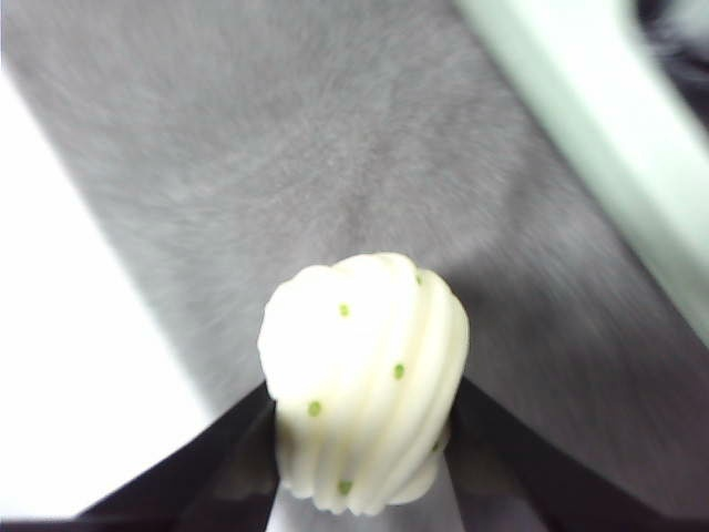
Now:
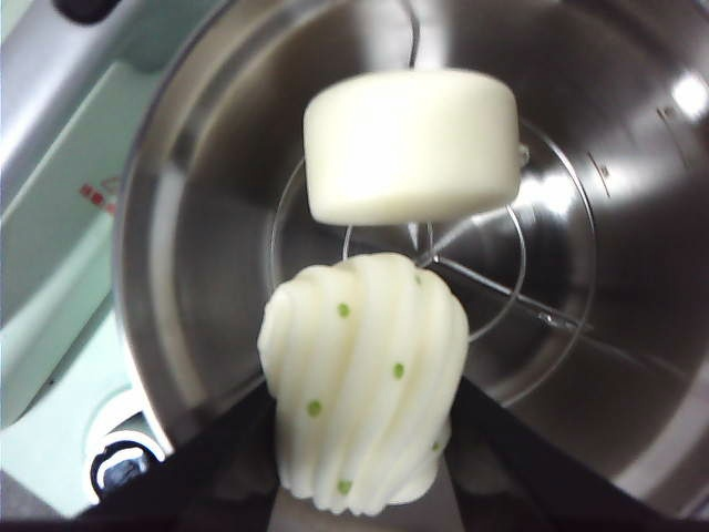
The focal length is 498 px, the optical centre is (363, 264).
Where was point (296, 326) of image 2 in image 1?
moved
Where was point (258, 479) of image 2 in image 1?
on the gripper
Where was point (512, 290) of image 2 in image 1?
out of view
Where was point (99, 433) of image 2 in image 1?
out of view
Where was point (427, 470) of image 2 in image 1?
moved
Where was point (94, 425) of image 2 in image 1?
out of view
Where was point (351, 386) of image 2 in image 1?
moved
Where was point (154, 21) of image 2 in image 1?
out of view
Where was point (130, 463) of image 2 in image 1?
out of view
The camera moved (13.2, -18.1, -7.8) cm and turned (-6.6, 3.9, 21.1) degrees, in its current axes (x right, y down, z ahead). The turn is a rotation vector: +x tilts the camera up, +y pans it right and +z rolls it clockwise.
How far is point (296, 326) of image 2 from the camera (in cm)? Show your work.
Match in image 1: it moved, so can't triangulate
Depth by eye ≈ 9.3 cm
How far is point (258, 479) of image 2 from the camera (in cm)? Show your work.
Match in image 1: it moves with the camera, so can't triangulate
Depth by eye ≈ 9.5 cm
